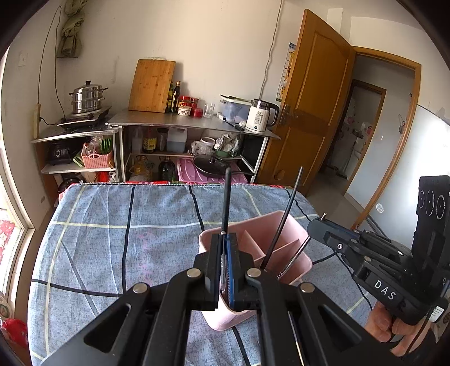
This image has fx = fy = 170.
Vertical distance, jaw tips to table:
17.6 centimetres.
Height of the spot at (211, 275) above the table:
20.2 centimetres.
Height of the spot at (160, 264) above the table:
0.0 centimetres.
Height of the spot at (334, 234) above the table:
19.7 centimetres.
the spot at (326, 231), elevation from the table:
19.3 centimetres.
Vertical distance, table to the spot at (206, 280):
20.1 centimetres.
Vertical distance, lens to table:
27.9 centimetres.
